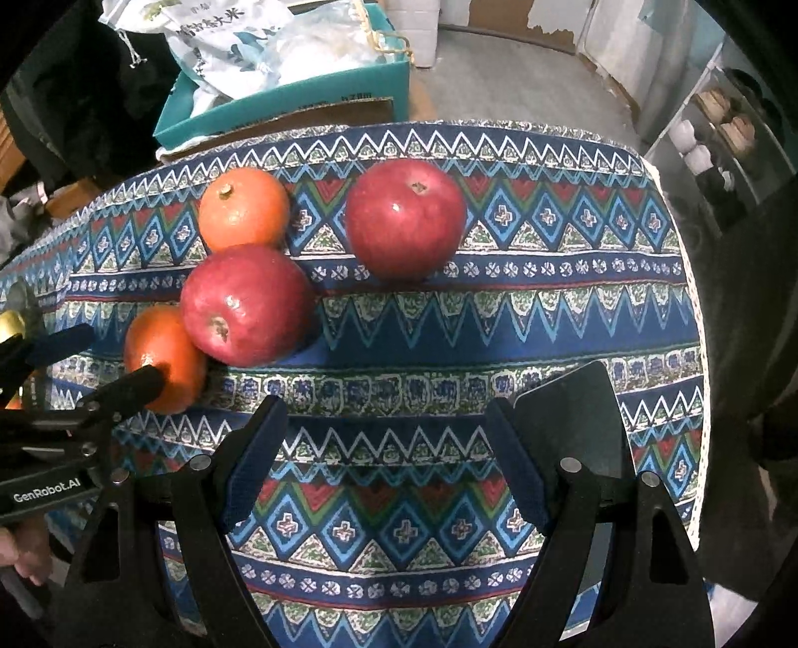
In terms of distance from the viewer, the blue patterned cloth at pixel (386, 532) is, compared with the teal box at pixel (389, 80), closer.
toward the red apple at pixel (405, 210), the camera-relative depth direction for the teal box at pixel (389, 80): closer
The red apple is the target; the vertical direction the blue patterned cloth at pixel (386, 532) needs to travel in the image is up.
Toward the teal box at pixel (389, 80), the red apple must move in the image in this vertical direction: up.
